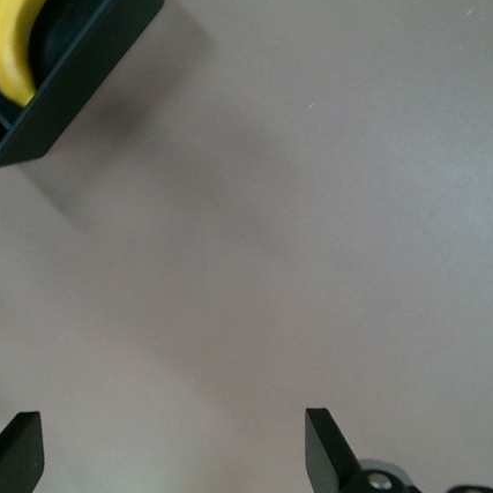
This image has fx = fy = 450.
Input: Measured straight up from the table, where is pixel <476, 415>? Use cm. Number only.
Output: 0
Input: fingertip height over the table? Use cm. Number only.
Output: 31
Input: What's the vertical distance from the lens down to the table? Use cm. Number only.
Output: 45
